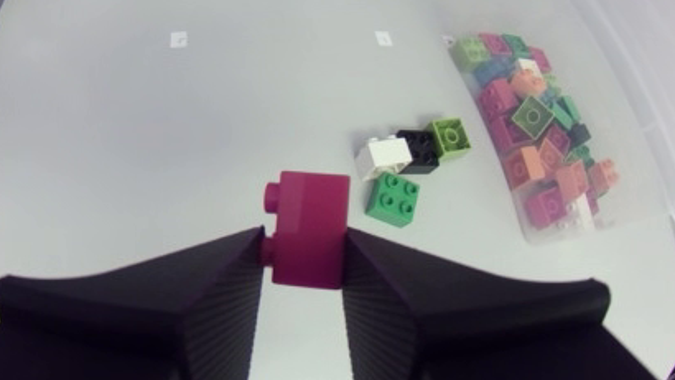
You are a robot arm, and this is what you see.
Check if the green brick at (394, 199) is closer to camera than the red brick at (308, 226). No.
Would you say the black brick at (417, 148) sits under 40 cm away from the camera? Yes.
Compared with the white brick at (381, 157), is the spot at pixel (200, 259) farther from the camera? No.
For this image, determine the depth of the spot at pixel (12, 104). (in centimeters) Depth: 23 cm.
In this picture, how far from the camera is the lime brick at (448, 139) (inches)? It's roughly 12 in from the lens.
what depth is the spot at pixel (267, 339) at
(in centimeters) I'd say 24 cm.
